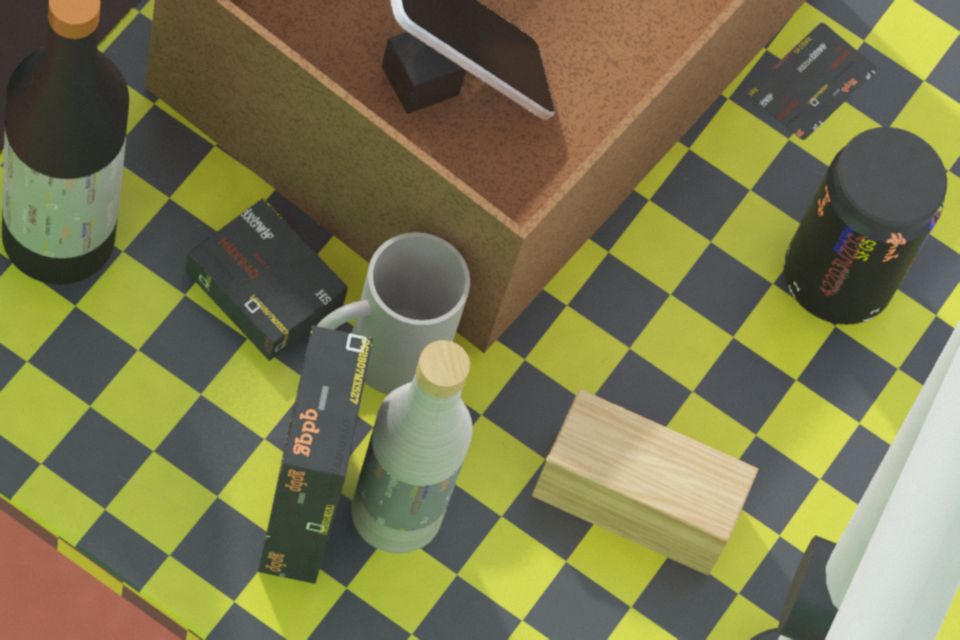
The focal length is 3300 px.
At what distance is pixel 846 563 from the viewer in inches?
75.60

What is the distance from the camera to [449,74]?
2.259 m

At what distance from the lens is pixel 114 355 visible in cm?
217.7

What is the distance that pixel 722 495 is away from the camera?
6.985 feet

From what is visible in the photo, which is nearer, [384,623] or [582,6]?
[384,623]

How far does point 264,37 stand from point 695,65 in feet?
0.944

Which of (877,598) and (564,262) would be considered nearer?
(877,598)

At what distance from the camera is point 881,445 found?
223.1 centimetres

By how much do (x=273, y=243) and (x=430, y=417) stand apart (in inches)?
10.30

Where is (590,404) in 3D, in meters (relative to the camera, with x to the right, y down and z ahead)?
(0.072, 0.055, 2.143)

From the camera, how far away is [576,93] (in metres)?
2.312

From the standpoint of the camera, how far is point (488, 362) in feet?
7.267

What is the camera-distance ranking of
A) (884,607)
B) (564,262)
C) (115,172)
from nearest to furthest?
(884,607)
(115,172)
(564,262)

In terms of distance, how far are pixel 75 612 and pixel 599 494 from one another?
1.079m

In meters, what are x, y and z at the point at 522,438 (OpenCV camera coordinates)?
(0.028, 0.079, 2.194)

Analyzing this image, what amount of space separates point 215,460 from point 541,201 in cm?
29.9

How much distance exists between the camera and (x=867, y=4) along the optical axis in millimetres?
2383
